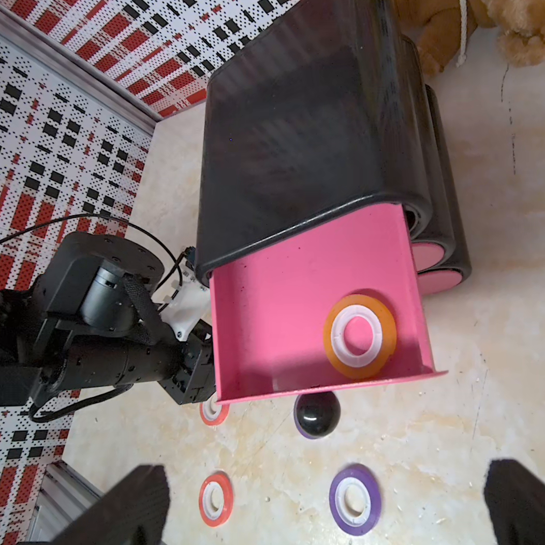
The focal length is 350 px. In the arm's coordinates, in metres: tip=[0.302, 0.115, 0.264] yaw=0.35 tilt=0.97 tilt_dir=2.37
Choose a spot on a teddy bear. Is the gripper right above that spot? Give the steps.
Teddy bear: at (531, 13)
Going straight down, the gripper lands at: (486, 458)
Offset right in the picture ≈ 0.103 m
Offset up in the picture ≈ 0.359 m
Picture right, in the arm's axes = (cos(yaw), sin(yaw)) = (cos(0.35), sin(0.35)) = (0.939, 0.343)
Picture up, in the arm's axes = (-sin(yaw), cos(yaw)) = (-0.343, 0.939)
Move = offset right × picture right + offset up × picture up = 0.103 × (0.939, 0.343) + 0.359 × (-0.343, 0.939) = (-0.026, 0.372) m
Target = tip + move = (0.302, 0.115) + (-0.026, 0.372) = (0.276, 0.487) m
Distance to move = √((-0.026)² + 0.372²) = 0.373 m
Lined up (within 0.02 m)? 0.373 ≥ 0.02, so no
